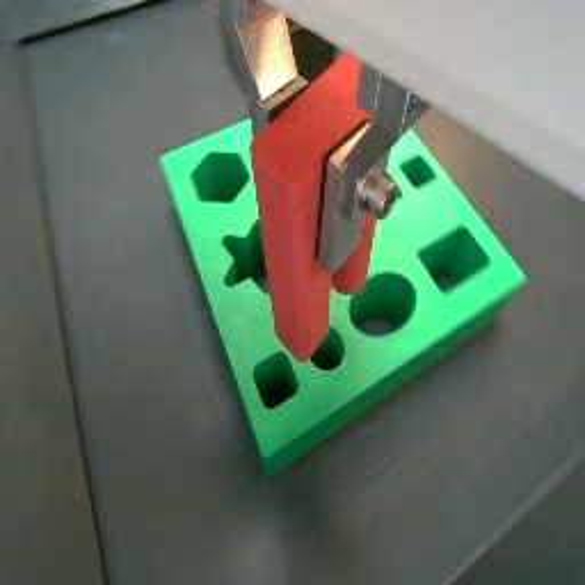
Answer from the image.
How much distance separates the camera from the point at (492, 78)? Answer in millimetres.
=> Maybe 61 millimetres.
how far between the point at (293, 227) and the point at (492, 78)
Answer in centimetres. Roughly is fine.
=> 7 centimetres or so.
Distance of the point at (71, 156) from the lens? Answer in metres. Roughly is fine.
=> Looks like 0.40 metres.
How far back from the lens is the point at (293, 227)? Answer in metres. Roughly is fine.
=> The point at (293, 227) sits about 0.12 metres away.
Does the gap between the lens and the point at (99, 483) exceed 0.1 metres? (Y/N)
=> Y
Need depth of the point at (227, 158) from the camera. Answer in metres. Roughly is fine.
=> Close to 0.34 metres.
